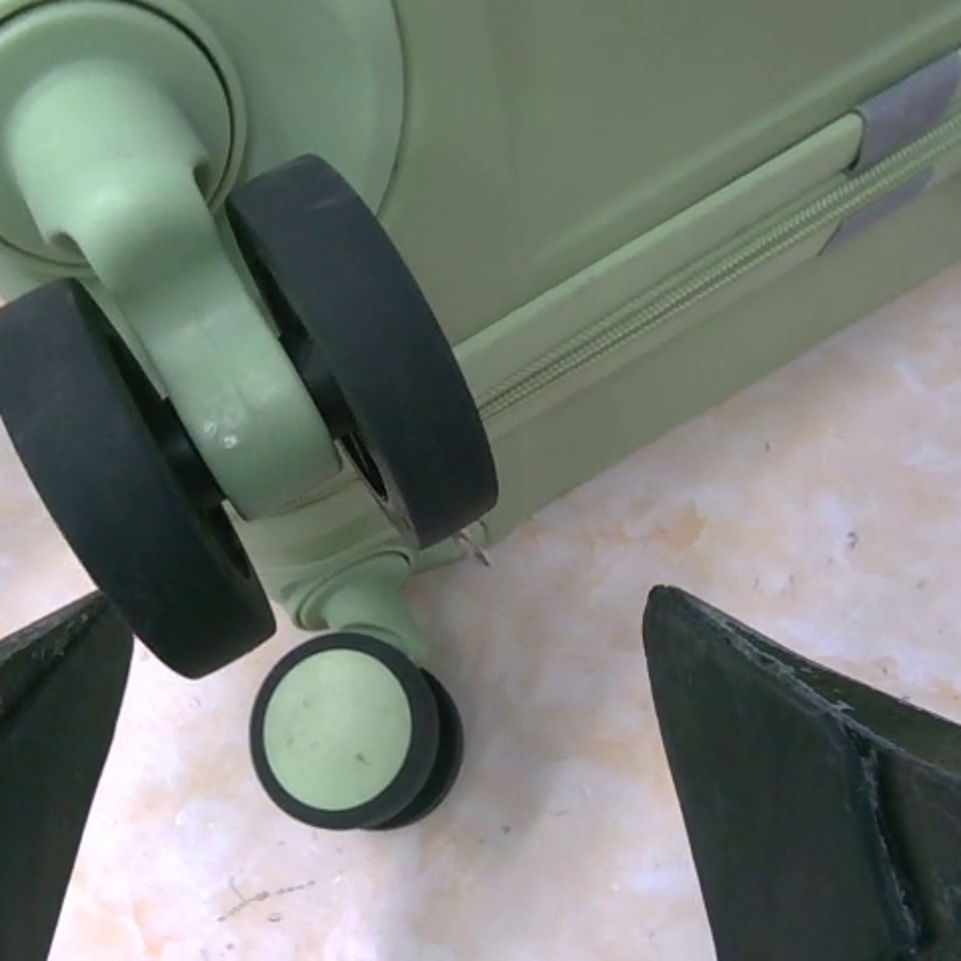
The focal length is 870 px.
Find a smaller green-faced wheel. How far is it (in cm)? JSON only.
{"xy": [353, 719], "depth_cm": 24.5}
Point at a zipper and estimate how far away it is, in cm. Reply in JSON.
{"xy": [699, 279], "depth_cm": 22.4}
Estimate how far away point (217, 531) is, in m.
0.105
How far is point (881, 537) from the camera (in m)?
0.298
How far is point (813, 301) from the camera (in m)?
0.296
